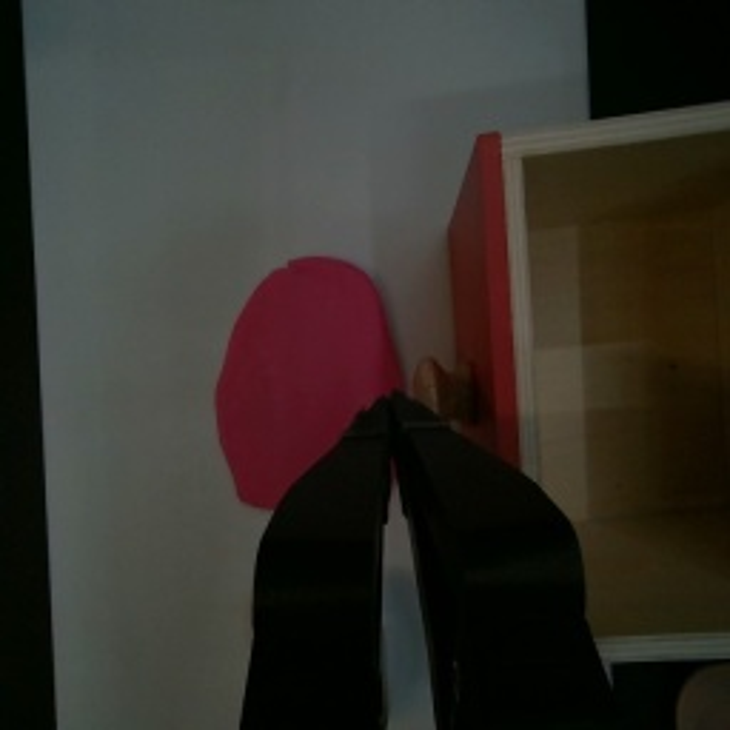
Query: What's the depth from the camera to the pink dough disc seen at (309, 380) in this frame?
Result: 21.2 centimetres
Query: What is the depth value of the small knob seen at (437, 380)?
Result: 16.4 centimetres
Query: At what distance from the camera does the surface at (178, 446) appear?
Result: 22.0 centimetres
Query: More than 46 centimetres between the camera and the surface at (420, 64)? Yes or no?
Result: no
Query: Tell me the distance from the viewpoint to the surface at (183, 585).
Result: 22.0 centimetres
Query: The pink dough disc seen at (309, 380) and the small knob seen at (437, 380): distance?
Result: 7.1 centimetres
